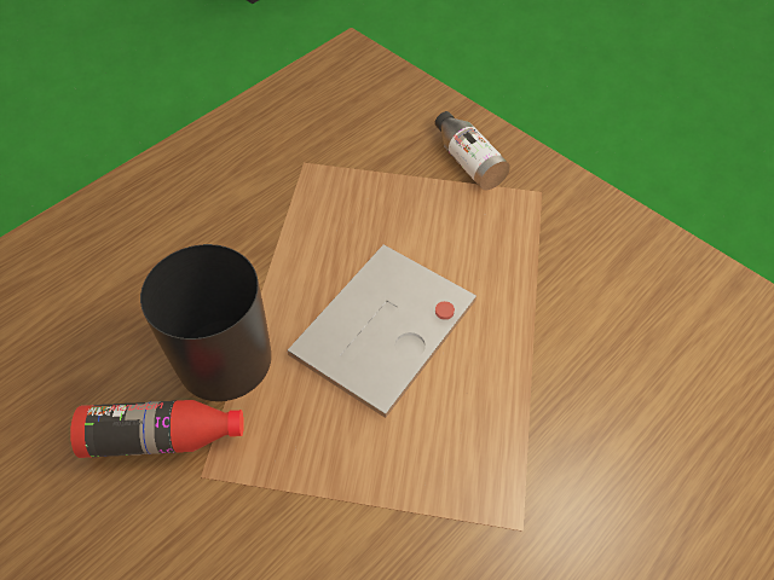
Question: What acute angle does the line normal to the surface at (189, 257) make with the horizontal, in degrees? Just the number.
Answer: 1

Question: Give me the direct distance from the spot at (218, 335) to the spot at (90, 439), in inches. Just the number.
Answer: 8

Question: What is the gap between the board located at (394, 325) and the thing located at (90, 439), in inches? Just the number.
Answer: 4

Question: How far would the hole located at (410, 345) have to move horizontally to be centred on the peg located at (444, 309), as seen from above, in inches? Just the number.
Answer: 3

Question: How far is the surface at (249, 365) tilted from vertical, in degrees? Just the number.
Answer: 2

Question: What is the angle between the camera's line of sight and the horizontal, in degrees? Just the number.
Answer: 55

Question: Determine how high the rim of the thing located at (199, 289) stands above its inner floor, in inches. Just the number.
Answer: 6

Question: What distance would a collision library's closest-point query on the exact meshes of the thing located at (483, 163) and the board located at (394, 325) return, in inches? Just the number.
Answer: 7

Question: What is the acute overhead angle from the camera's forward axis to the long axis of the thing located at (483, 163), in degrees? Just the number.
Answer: 31

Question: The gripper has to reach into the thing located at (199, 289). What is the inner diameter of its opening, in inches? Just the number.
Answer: 5

